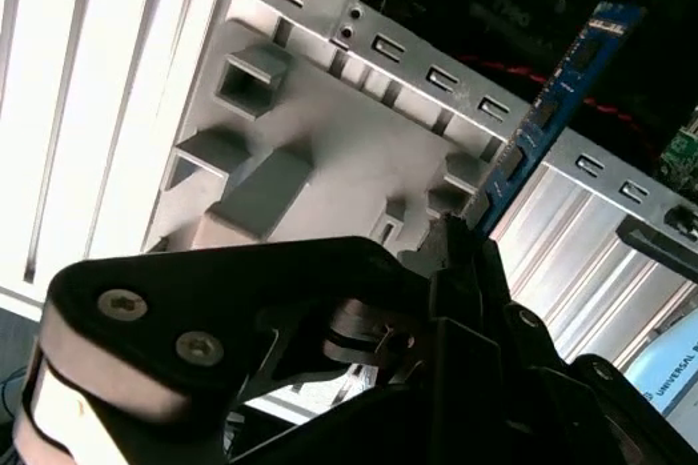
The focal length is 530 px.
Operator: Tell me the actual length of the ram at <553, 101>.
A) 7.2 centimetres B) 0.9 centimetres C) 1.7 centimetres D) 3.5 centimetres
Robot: A) 7.2 centimetres
